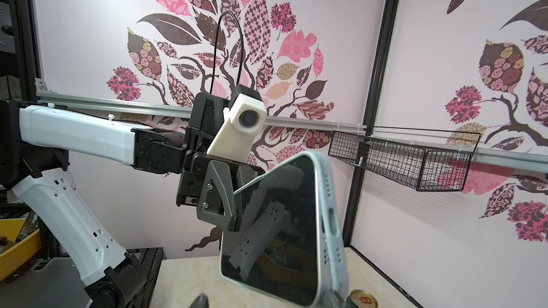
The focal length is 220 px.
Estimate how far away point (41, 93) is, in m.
0.554
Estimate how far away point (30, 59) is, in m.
0.538
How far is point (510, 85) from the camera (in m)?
0.477
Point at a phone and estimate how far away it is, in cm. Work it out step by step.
Position in the image: (284, 264)
Edge pixels: (268, 172), (288, 302)
Size in the image = sqrt((288 - 268)^2 + (302 - 172)^2) = 132 px
Real size ≈ 7.5 cm
Depth = focal length * real size / size in the image = 220 * 7.5 / 132 = 12.5 cm
